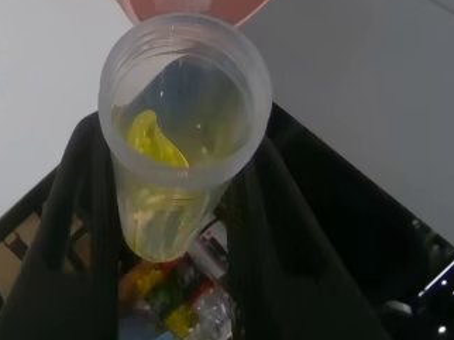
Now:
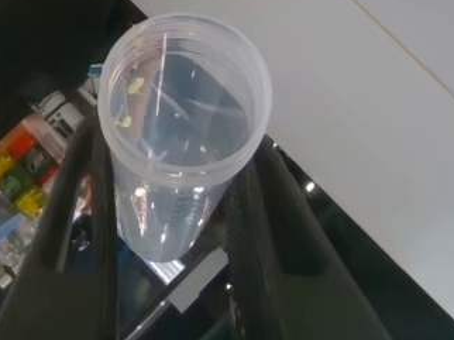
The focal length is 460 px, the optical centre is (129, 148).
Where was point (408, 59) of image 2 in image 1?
out of view
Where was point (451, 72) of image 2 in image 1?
out of view
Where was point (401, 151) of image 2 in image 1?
out of view
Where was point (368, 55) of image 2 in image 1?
out of view
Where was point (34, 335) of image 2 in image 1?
on the gripper
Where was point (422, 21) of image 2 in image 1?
out of view
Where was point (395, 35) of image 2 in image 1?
out of view
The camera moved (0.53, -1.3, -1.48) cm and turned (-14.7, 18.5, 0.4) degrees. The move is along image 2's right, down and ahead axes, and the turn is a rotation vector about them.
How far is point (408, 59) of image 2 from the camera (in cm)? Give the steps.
Same point in image 1: out of view, so can't triangulate
Depth by eye: about 37.0 cm
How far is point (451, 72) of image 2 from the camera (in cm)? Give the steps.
Same point in image 1: out of view, so can't triangulate
Depth by eye: about 34.4 cm
